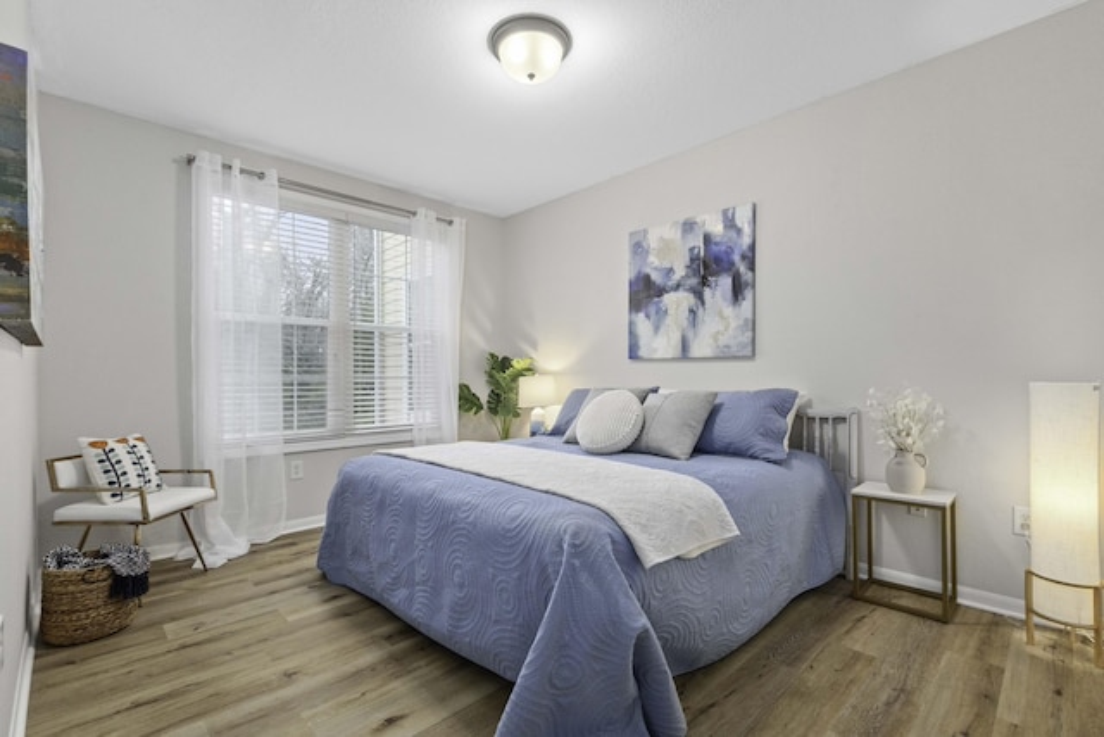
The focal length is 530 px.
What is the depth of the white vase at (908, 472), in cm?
244.9
